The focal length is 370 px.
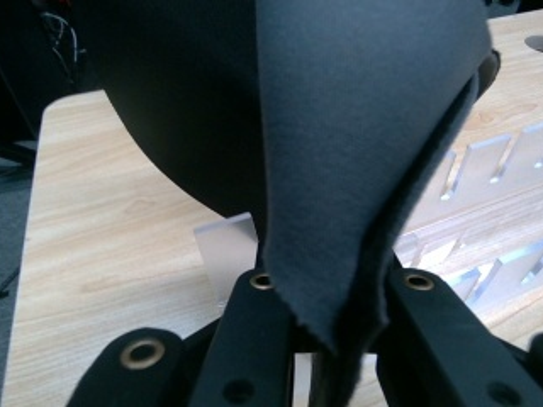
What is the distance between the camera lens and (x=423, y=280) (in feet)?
0.258

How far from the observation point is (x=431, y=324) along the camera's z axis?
0.205ft

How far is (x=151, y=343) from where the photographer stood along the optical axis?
6.2cm

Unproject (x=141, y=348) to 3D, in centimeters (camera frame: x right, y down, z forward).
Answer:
(-2.1, 2.4, 6.1)

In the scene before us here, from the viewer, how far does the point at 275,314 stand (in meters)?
0.069

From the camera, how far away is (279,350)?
0.059 m

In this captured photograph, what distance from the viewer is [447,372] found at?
52 mm

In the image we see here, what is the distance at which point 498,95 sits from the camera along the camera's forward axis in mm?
408

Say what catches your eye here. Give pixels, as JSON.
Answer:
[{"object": "clear acrylic slotted rack", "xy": [518, 160]}, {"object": "dark grey felt cloth", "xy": [348, 144]}]

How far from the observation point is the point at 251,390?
0.052m

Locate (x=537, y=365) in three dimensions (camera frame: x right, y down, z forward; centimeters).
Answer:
(4.1, 2.5, 5.6)
